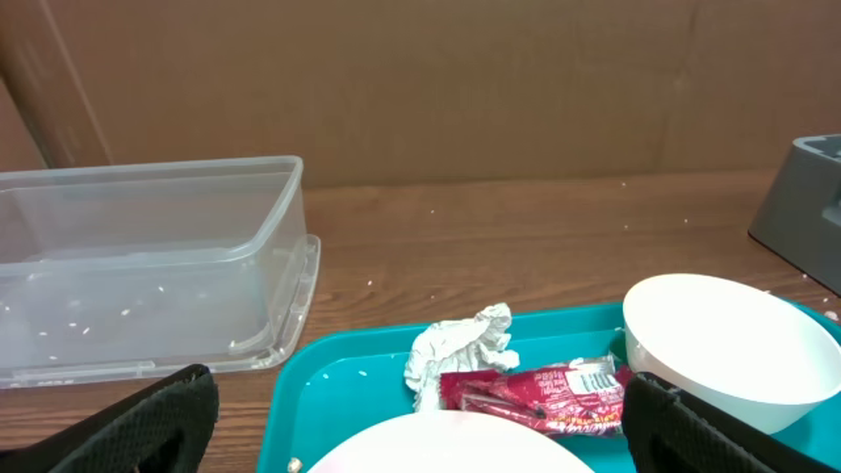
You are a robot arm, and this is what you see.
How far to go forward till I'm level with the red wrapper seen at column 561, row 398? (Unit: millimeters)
129 mm
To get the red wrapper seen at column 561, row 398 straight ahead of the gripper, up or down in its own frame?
down
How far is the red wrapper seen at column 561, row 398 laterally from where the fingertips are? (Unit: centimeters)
right by 9.1 cm
